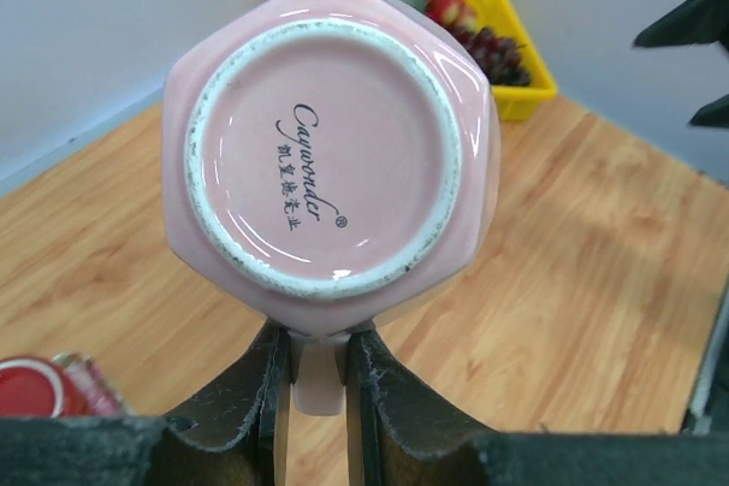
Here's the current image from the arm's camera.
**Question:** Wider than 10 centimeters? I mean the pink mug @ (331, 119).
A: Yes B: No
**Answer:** B

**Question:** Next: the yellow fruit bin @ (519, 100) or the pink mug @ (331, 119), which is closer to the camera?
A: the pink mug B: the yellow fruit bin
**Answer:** A

